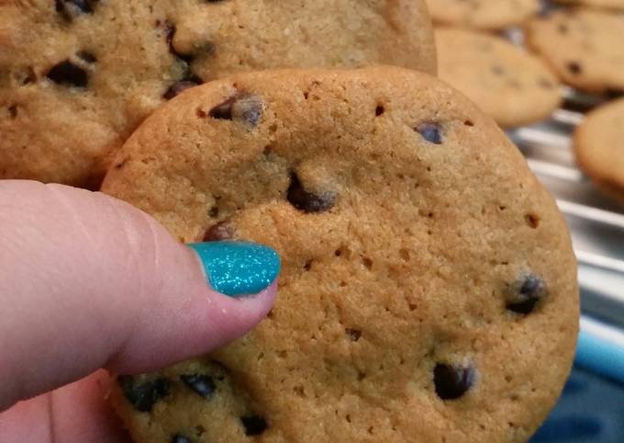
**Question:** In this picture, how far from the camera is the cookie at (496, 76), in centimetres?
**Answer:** Looks like 41 cm.

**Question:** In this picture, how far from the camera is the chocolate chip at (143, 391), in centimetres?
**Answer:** Looks like 20 cm.

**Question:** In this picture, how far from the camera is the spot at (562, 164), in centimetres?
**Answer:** Looks like 37 cm.

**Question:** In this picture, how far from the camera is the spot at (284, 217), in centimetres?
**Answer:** Looks like 21 cm.

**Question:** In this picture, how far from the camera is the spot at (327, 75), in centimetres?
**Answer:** Looks like 21 cm.

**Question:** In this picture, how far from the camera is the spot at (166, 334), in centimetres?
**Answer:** Looks like 19 cm.

